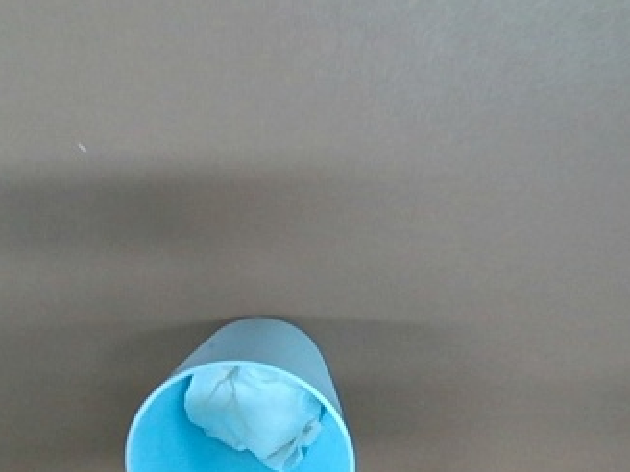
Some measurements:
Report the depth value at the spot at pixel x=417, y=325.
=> ~12.1 in
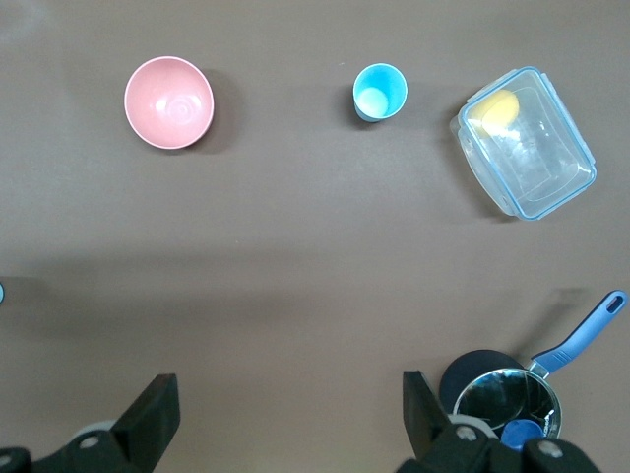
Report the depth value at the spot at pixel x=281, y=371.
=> ~26.2 in
